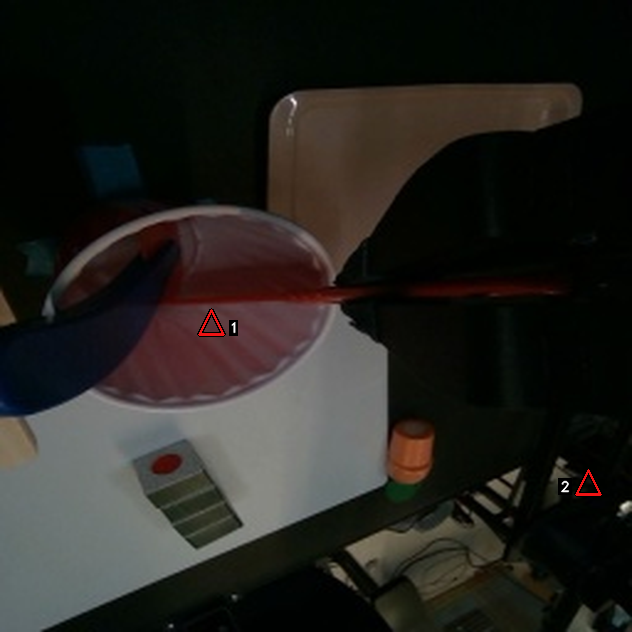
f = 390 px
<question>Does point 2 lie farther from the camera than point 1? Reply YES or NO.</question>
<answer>YES</answer>
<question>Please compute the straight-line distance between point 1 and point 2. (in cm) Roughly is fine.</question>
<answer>76 cm</answer>
